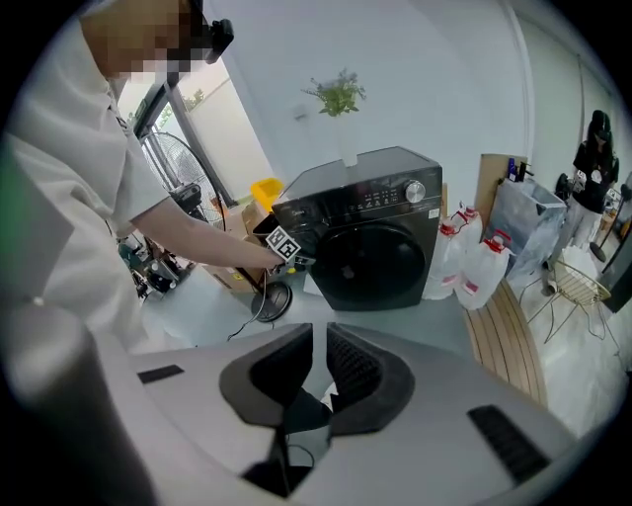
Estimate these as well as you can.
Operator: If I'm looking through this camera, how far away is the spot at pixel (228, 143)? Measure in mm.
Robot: 1237
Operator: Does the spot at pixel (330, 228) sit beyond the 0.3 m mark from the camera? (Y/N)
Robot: Y
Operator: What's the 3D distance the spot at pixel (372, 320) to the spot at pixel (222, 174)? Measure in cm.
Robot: 214.0
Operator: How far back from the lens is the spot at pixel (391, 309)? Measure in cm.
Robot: 90.2
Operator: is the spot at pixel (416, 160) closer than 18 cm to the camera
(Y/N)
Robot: N
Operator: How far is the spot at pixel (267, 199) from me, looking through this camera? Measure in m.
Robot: 1.328
